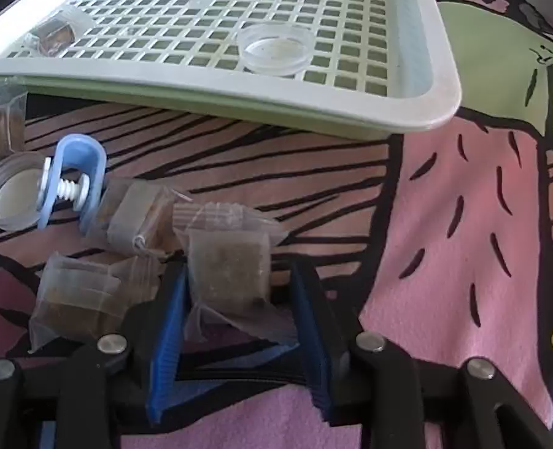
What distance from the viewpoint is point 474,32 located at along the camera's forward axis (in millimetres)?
233

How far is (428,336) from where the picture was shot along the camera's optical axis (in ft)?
0.396

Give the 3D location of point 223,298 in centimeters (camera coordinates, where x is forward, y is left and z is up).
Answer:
(11.1, 1.5, -2.2)

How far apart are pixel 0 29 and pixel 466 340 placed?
0.346 meters

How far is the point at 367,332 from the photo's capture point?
8.5 centimetres

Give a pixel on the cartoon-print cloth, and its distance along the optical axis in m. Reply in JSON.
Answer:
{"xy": [518, 251], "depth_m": 0.137}

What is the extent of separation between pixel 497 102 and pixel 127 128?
0.211m

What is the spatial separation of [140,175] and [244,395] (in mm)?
104

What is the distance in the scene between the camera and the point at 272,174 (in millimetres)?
159

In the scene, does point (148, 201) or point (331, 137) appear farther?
point (331, 137)

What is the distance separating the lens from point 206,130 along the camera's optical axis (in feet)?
0.572

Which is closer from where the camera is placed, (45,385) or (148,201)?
(45,385)

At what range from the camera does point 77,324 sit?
10.6 cm

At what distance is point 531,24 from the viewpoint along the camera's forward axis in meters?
0.250

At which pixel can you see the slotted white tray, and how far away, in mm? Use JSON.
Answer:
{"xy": [439, 103], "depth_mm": 133}

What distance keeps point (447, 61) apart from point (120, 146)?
16.2cm

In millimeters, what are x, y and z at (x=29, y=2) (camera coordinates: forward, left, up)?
(219, 202, 178)

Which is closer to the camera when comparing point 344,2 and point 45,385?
point 45,385

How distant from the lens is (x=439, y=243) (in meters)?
0.140
